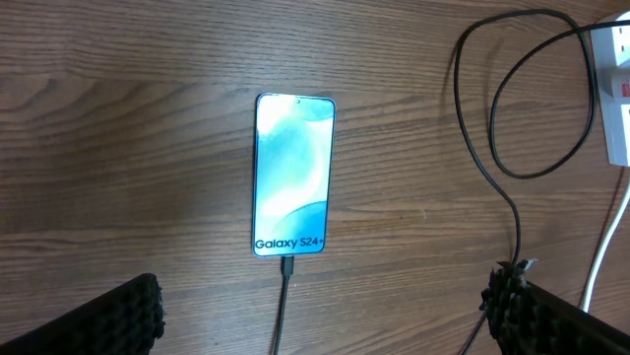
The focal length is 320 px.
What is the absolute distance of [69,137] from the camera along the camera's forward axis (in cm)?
25.4

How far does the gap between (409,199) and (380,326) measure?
16.4 centimetres

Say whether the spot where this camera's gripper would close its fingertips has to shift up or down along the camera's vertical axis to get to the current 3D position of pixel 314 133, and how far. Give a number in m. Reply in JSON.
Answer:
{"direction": "up", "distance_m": 0.076}

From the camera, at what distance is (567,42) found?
39.5cm

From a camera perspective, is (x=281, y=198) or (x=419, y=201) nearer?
(x=281, y=198)

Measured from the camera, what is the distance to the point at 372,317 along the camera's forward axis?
389 mm

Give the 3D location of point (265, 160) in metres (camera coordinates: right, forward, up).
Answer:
(-0.047, 0.300, 0.017)

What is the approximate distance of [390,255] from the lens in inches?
14.89

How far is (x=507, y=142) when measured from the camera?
39.8 centimetres

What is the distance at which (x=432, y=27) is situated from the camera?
33.4 cm

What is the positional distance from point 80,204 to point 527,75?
493mm

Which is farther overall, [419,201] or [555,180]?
[555,180]

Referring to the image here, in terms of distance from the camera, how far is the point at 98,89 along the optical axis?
254 millimetres

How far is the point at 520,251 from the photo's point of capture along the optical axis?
0.447m

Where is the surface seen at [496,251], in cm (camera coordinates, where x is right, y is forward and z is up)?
(24.6, 43.2, -10.0)

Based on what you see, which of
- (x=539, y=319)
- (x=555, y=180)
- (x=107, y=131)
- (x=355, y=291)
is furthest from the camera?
(x=555, y=180)

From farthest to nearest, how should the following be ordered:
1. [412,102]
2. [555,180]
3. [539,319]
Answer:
[555,180] > [412,102] > [539,319]

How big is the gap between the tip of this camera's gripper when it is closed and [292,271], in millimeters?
250

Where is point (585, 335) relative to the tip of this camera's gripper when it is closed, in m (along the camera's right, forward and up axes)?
(0.052, -0.035, 0.004)

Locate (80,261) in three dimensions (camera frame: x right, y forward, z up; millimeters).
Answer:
(-205, 275, -73)

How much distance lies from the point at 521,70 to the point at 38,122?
0.490 meters

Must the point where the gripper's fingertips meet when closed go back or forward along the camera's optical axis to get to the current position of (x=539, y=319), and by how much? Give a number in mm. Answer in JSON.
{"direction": "back", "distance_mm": 26}

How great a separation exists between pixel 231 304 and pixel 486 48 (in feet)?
1.295

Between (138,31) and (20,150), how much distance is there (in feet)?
0.427

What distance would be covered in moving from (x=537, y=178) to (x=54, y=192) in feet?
1.773

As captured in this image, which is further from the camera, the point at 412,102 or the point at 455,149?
the point at 455,149

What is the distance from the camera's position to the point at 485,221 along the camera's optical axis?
1.359ft
